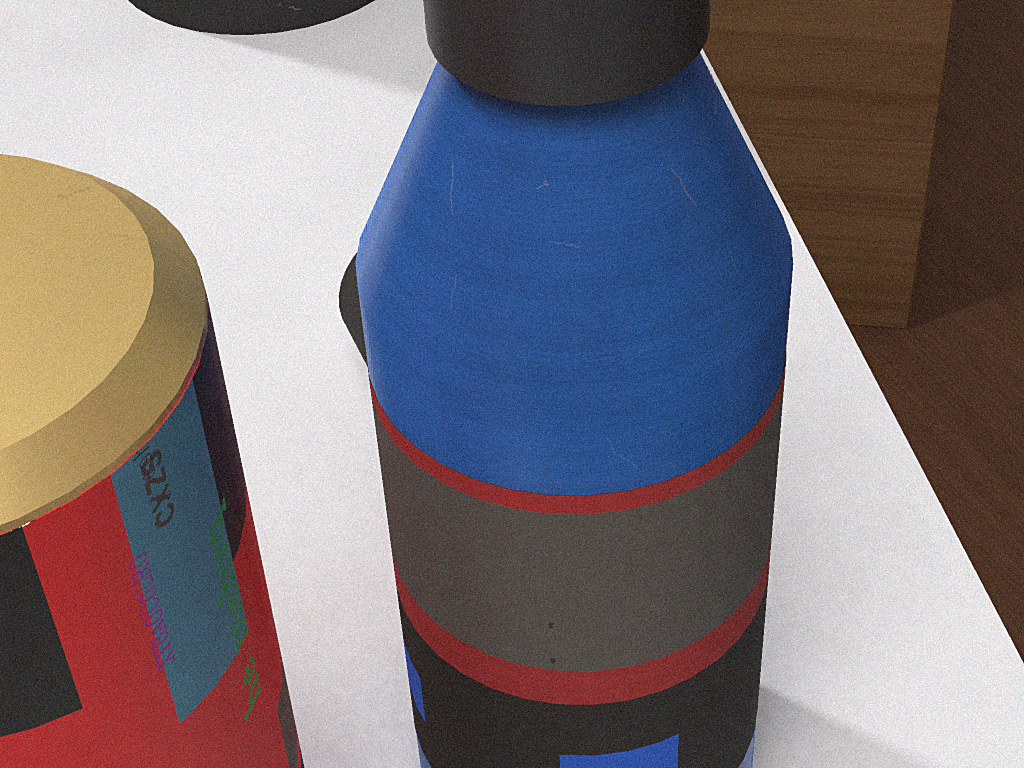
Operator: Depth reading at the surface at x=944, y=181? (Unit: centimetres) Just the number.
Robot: 235
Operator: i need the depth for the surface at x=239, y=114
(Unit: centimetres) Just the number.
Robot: 42
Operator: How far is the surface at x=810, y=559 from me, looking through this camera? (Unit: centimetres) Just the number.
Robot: 32
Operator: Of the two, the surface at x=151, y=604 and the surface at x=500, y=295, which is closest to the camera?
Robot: surface at x=151, y=604
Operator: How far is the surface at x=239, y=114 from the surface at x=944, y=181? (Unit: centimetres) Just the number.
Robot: 204
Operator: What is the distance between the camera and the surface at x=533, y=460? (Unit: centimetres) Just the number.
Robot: 21
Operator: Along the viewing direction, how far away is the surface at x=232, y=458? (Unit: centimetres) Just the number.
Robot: 18
